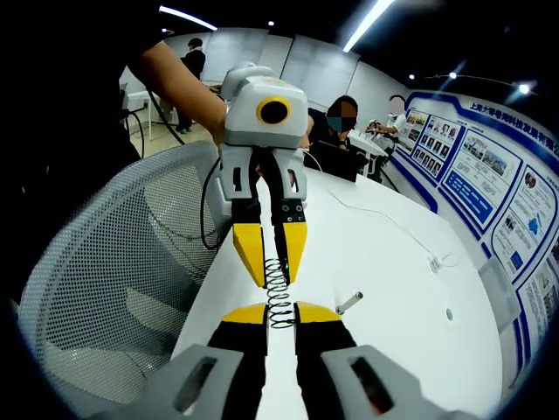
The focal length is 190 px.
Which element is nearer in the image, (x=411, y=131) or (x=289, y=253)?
(x=289, y=253)

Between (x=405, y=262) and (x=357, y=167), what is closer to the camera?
(x=405, y=262)

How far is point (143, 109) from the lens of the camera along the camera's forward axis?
298.4 centimetres

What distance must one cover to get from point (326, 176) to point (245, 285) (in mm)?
528

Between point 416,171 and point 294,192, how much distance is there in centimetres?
374.2

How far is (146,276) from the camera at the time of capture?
0.198 m

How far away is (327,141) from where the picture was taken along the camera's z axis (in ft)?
3.620

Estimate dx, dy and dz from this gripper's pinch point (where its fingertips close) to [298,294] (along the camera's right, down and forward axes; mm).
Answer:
(20, 60, 145)

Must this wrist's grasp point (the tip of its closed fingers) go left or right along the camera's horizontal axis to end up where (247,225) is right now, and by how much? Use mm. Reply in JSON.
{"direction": "left", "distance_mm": 31}

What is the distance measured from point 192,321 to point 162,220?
14.6 cm

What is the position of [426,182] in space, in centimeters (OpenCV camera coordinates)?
(248.6, -59.1, 242.4)

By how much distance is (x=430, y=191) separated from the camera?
90.67 inches

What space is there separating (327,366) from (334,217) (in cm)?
43.9

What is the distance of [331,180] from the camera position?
0.647 meters

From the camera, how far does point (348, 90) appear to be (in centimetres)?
353.7

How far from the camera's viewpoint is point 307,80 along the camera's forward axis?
358.4 centimetres

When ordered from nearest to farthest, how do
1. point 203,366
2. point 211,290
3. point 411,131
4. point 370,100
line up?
point 203,366, point 211,290, point 411,131, point 370,100

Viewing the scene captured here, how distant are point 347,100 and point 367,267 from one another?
1.024 metres

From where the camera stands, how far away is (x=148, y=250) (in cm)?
20.3

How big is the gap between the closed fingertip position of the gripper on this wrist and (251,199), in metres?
0.084

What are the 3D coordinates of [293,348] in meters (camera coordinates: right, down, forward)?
(0.015, 0.176, 0.199)

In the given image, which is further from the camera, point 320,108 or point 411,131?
point 320,108

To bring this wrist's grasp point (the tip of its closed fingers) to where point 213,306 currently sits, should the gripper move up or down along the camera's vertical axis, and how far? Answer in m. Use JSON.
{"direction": "down", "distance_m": 0.060}

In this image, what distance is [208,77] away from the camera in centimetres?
365.3

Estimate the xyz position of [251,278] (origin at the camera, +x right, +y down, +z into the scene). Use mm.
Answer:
(-49, 95, 269)

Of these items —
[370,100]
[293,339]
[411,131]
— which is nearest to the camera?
[293,339]

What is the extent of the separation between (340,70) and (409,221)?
4.544 m
